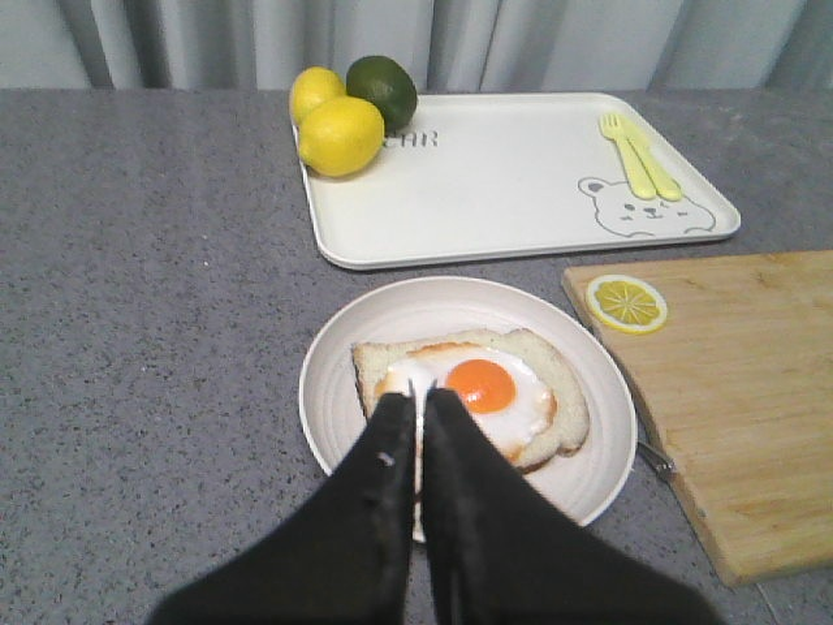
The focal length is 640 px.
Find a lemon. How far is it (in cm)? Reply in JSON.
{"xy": [626, 302], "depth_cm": 46.9}
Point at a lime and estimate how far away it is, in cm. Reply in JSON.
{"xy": [378, 78], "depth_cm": 59.5}
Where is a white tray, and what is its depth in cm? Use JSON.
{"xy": [513, 175], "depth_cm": 61.5}
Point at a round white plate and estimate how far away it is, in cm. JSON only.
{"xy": [423, 306], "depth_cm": 44.8}
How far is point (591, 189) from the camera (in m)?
0.609
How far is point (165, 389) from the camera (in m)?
0.385
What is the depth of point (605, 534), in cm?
34.8
